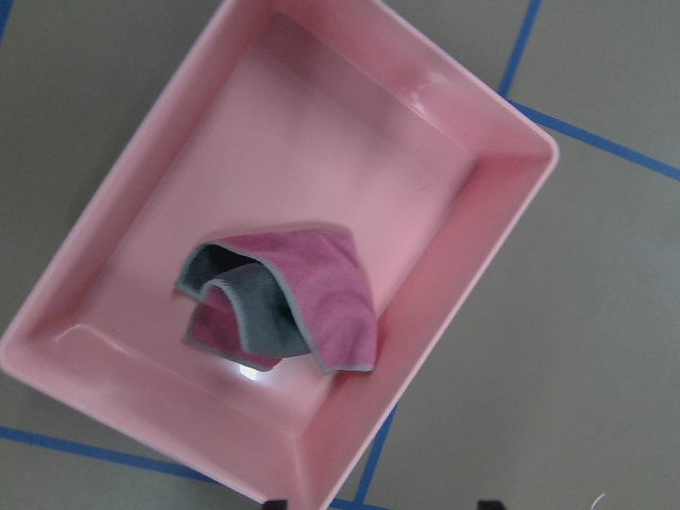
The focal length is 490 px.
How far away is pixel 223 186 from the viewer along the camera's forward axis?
1.302 feet

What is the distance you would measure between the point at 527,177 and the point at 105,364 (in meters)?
0.348

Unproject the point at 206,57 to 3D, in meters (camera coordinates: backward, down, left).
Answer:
(-0.331, -0.132, 0.091)

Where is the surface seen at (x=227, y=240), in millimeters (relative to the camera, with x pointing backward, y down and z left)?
(-391, -10, 90)

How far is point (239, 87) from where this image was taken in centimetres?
39.1

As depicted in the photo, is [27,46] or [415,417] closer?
[27,46]

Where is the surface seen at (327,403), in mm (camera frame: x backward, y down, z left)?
(-415, 127, 11)

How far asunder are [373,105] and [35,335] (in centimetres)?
30.8

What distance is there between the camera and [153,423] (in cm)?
35.3

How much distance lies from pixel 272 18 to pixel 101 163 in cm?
17.6

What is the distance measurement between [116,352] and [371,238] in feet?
0.741

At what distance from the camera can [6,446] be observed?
388mm

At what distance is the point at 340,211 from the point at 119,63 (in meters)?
0.208

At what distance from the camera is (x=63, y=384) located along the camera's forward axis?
33.0 centimetres

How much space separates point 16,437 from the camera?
38.8 centimetres

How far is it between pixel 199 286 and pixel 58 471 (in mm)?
189

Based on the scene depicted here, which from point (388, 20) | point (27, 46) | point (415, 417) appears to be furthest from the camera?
point (415, 417)

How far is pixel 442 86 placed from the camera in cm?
36.1

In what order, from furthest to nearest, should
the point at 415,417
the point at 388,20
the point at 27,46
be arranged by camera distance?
the point at 415,417, the point at 27,46, the point at 388,20

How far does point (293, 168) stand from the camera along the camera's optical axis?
0.405 m

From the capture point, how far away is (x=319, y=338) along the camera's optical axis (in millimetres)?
372

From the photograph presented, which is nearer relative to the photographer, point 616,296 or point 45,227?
point 45,227
